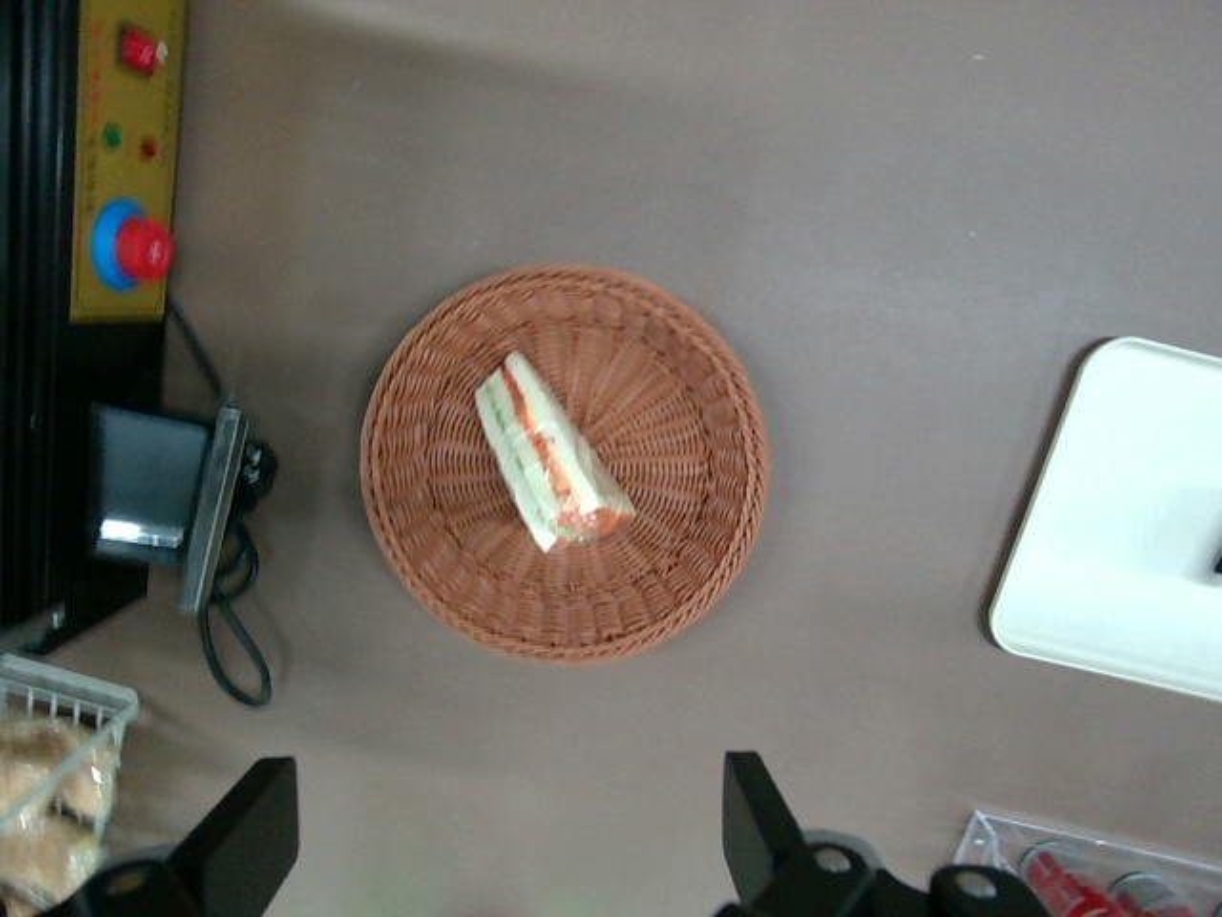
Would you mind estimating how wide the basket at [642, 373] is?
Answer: 29.1 centimetres
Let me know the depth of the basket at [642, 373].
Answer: 55.5 centimetres
